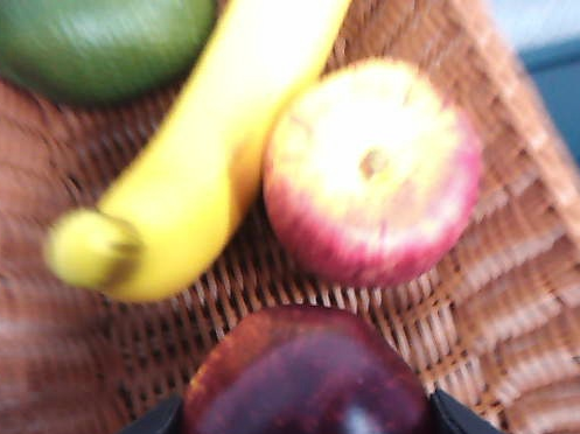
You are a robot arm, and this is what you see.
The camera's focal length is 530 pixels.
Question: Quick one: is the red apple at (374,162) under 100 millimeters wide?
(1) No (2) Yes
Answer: (2)

